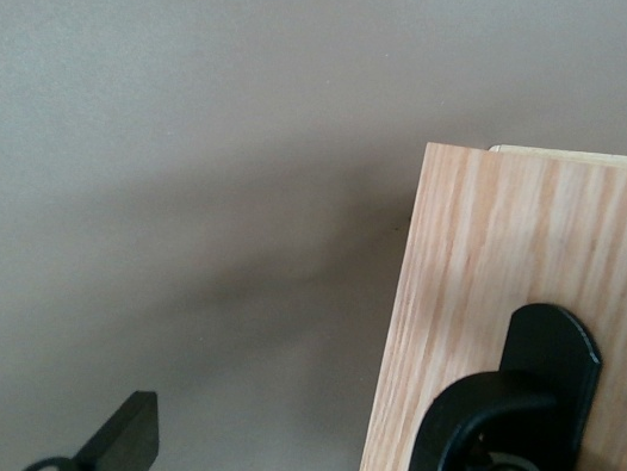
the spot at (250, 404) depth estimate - 374 mm
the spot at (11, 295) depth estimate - 295 mm
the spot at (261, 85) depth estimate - 314 mm
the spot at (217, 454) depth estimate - 374 mm
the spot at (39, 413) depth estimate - 319 mm
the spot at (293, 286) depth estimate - 361 mm
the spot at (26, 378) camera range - 310 mm
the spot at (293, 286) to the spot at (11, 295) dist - 188 mm
